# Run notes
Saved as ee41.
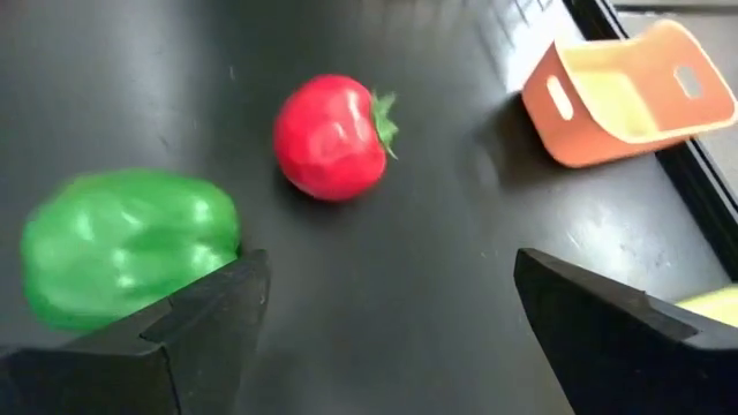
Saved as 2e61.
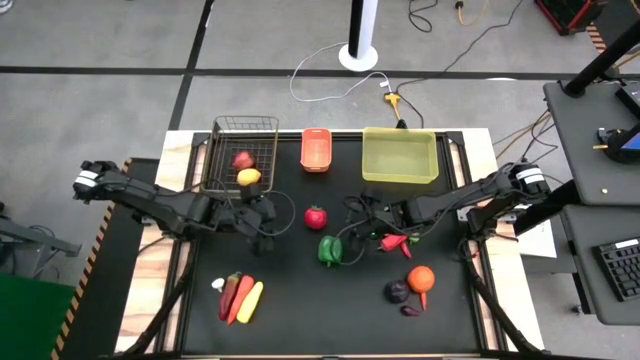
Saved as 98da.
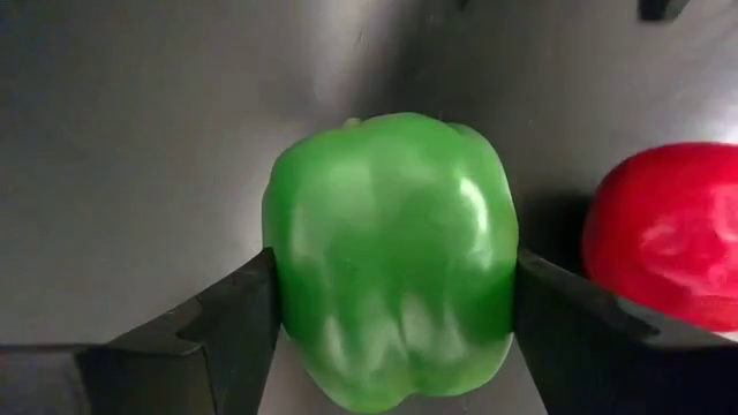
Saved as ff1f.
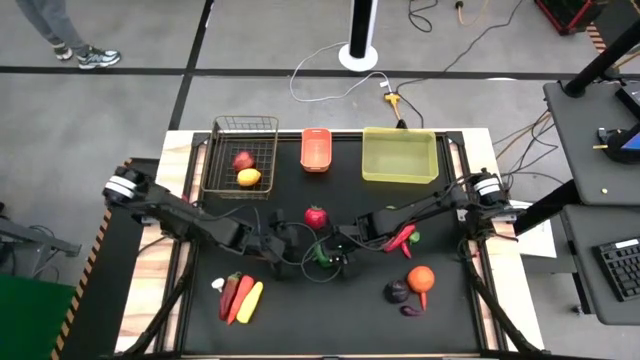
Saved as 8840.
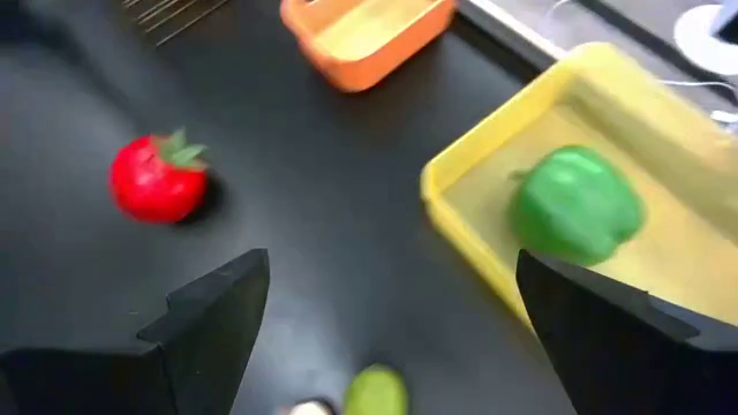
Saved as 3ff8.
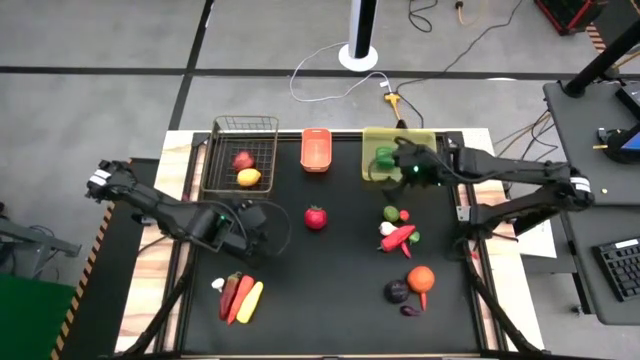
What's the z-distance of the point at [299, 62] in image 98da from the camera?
169 mm

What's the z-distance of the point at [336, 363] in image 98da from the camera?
86 mm

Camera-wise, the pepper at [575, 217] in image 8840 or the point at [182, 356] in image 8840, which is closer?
the point at [182, 356] in image 8840

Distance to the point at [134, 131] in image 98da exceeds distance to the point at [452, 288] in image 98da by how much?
71 mm

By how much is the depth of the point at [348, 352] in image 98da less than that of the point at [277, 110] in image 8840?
281 mm

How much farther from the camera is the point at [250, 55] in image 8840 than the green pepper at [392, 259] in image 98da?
307 mm

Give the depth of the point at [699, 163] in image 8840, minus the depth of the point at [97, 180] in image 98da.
130 mm

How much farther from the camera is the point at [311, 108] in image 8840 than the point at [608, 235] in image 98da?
230 mm

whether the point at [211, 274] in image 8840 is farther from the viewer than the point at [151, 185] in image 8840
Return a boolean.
false

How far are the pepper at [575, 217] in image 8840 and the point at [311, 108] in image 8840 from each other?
246 mm

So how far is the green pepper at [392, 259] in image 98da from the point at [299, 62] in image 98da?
121 mm

